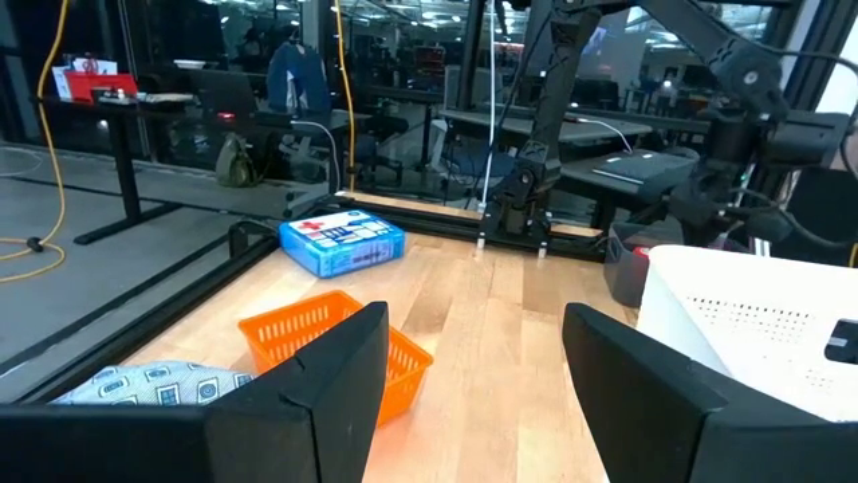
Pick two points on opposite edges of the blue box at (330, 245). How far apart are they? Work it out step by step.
Real size ≈ 19.5 cm
Edge pixels: (287, 254), (404, 232)
Size in pixels = √((404 - 287)² + (254 - 232)²) = 119 px
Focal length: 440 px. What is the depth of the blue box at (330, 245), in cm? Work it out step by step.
Depth = focal length · real size / size in pixels = 440 · 19.5 / 119 = 72.1 cm
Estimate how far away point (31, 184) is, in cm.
324.9
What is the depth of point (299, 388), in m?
0.063
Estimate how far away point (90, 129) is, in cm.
372.5
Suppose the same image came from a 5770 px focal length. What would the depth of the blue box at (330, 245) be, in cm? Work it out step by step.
Depth = focal length · real size / size in pixels = 5770 · 19.5 / 119 = 945.5 cm
